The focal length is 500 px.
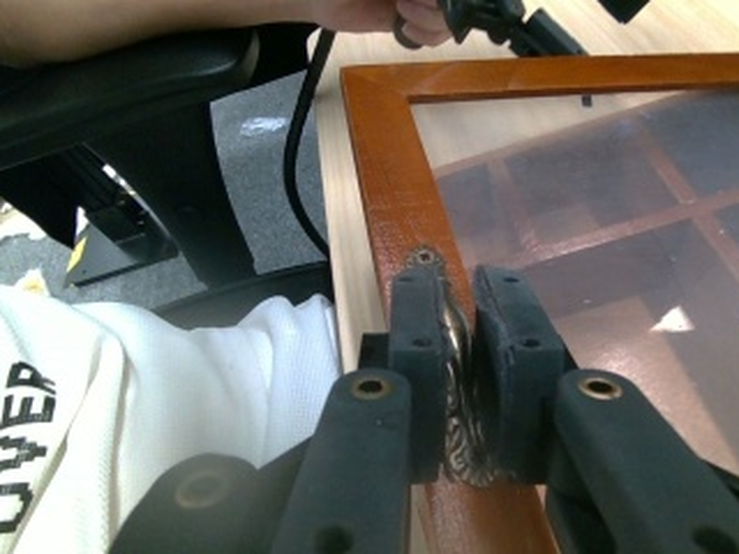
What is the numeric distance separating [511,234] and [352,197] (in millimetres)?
171

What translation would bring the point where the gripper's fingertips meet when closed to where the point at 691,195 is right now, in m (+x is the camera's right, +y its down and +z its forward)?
(0.110, -0.039, 0.078)

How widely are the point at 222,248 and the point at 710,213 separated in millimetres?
444

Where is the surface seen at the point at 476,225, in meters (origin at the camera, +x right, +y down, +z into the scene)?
(0.039, -0.019, 0.178)

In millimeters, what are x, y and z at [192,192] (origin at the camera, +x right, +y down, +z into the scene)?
(-158, -76, 466)

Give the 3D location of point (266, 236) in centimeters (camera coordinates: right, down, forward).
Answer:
(-27.7, -11.0, 140.0)

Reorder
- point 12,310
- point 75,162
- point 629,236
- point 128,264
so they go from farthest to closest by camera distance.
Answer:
1. point 128,264
2. point 75,162
3. point 12,310
4. point 629,236

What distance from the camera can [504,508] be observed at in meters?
0.087

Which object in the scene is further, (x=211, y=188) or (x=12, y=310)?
(x=211, y=188)

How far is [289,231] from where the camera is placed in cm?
138.3

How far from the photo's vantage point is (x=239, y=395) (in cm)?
34.4

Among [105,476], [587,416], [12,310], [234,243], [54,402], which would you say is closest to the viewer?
[587,416]

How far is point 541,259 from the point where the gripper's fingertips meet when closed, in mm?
74

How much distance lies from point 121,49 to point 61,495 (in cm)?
30.1

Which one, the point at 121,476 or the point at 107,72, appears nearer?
the point at 121,476

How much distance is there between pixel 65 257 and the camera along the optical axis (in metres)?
1.607

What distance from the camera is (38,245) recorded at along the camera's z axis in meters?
1.687

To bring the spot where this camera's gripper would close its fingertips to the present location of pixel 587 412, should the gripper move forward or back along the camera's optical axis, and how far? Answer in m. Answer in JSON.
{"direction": "back", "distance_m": 0.047}

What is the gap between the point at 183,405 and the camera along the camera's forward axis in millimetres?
311

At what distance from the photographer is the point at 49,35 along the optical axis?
0.366 metres

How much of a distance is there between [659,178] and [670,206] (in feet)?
0.051

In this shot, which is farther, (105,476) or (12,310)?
(12,310)

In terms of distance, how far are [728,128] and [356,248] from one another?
200 mm

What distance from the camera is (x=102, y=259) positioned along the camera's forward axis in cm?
150.9

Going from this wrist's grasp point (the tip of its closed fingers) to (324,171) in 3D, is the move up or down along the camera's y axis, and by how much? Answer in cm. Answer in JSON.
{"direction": "up", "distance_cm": 8.0}

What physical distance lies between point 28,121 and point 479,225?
1.158 feet

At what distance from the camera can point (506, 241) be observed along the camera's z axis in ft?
0.573
